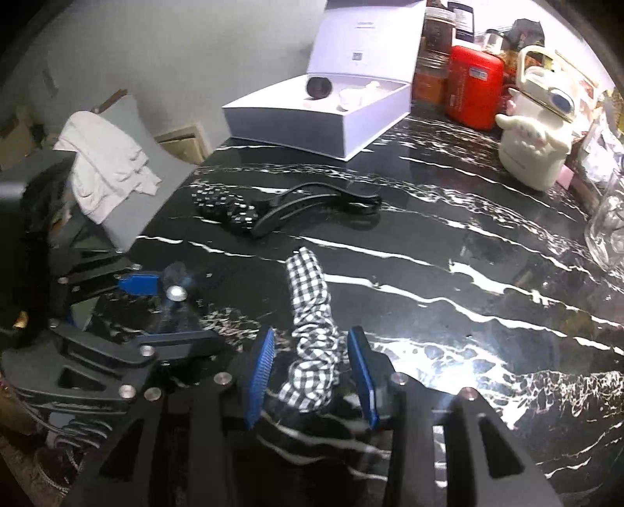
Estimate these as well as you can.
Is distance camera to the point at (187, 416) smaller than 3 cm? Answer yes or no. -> No.
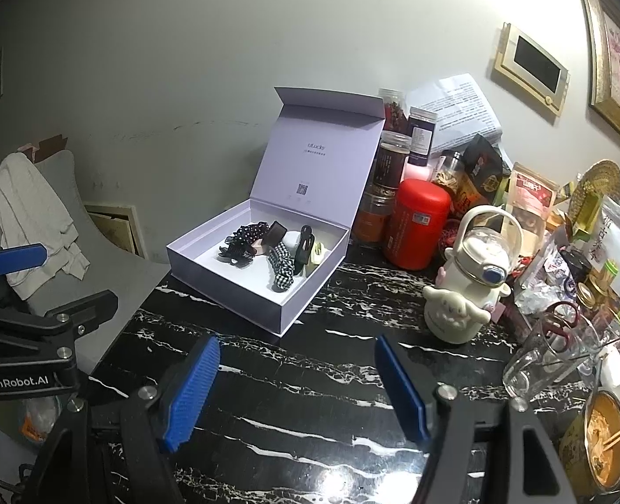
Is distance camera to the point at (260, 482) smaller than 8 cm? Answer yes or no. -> No.
